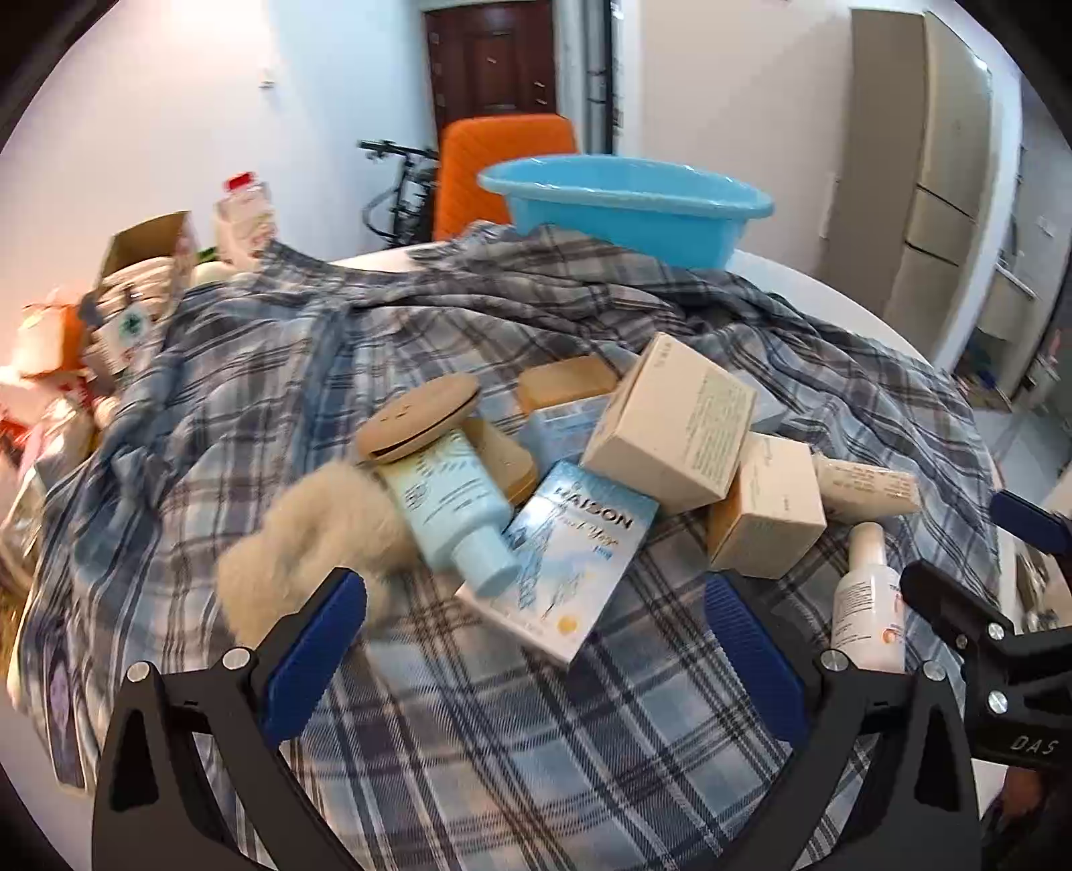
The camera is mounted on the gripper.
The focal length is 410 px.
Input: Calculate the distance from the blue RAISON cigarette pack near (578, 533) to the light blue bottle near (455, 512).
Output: Roughly 0.054 m
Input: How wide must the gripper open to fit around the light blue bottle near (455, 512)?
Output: Roughly 0.044 m
